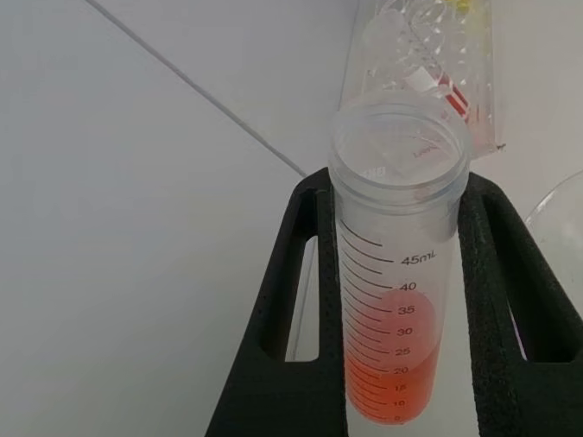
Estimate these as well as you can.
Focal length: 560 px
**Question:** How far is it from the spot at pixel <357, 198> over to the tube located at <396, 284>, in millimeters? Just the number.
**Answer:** 26

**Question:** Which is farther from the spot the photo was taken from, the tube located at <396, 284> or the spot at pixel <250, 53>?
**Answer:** spot at pixel <250, 53>

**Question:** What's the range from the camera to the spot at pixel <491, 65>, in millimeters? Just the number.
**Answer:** 441

